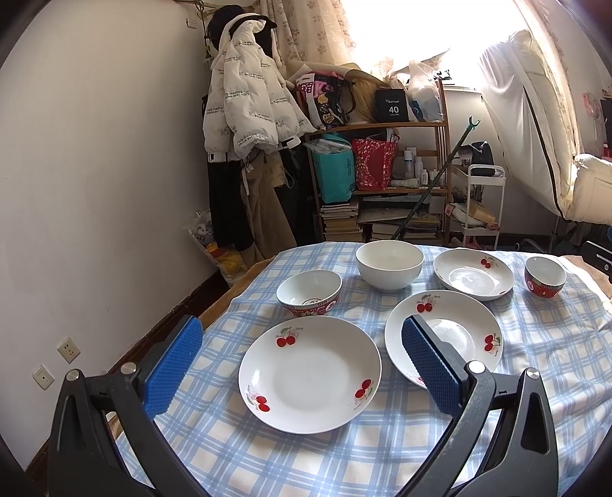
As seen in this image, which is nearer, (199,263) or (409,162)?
(409,162)

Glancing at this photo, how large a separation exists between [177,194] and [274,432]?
1.155 m

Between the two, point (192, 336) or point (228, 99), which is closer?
point (192, 336)

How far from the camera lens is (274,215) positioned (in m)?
1.171

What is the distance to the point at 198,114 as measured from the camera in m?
1.103

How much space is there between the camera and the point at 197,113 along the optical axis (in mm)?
1091

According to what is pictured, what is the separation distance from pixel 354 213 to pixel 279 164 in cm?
44.9

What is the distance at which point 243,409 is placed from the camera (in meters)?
0.250

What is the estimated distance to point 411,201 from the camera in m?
1.074

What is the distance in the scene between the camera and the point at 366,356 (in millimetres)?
285

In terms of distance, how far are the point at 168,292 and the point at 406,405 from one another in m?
1.158

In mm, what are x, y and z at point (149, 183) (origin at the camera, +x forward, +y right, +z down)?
(919, -726, -310)

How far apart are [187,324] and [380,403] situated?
26.0cm

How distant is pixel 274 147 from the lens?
2.811 feet

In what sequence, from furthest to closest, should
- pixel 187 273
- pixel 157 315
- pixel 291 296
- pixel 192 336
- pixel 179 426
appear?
pixel 187 273
pixel 157 315
pixel 291 296
pixel 179 426
pixel 192 336

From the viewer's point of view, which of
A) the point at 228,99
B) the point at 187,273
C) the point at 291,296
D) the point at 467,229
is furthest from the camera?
the point at 187,273

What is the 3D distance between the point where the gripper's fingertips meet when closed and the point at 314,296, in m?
0.316

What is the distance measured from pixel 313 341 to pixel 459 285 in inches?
11.90

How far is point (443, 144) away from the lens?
101.0cm

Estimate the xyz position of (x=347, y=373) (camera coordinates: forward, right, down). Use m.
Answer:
(0.284, 0.060, 0.169)

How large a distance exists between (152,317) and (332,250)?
94.4 centimetres

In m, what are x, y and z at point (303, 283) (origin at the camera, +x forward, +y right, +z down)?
(0.448, 0.002, 0.065)

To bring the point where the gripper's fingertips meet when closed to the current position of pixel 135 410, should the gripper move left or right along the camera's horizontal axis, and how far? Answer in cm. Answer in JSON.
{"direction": "left", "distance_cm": 4.9}

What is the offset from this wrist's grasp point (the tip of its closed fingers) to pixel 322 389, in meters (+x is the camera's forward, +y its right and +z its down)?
(0.137, 0.026, 0.148)

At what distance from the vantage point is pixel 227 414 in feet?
0.794

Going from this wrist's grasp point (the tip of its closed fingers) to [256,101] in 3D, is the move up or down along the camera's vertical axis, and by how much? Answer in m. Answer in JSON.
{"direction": "up", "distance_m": 0.588}

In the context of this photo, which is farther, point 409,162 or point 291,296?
point 409,162
